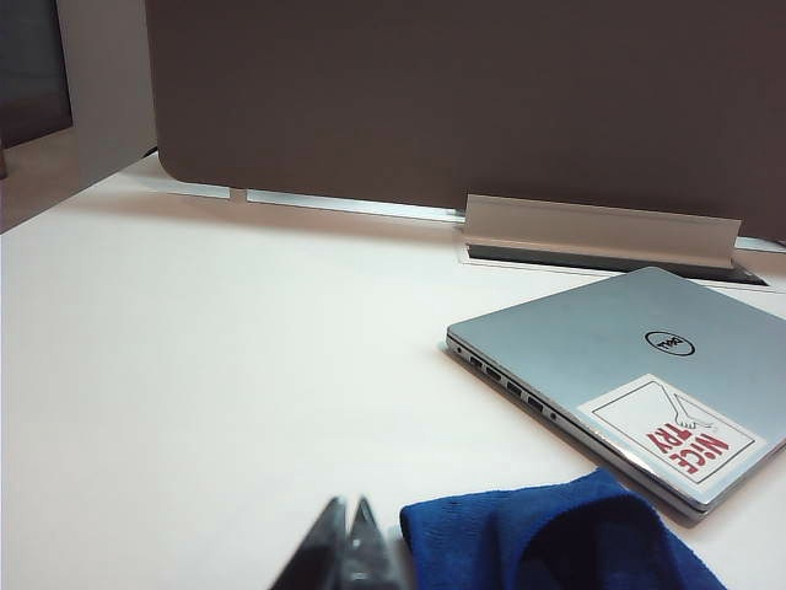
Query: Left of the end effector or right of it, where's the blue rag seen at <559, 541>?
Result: right
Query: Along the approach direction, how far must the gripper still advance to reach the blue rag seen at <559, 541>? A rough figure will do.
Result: about 11 centimetres
